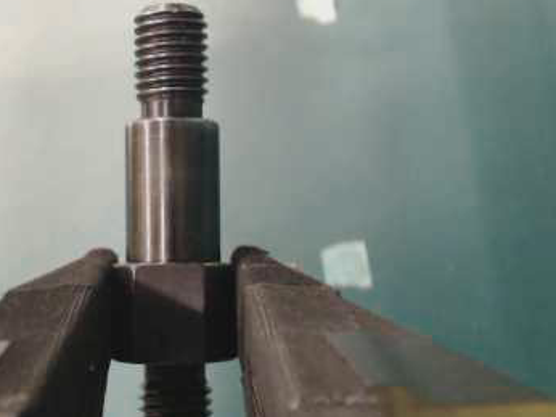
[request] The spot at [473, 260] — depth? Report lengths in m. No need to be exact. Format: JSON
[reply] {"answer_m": 0.26}
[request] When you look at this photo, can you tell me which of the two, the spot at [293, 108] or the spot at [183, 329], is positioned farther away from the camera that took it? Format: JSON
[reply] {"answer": "spot at [293, 108]"}
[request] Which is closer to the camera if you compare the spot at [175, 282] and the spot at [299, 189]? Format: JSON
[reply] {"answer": "spot at [175, 282]"}
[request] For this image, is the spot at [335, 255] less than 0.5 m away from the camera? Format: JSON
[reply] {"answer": true}
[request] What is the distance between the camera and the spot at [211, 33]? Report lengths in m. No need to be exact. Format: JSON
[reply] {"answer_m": 0.30}
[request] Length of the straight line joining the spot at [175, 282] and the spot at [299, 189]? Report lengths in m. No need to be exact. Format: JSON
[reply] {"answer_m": 0.12}
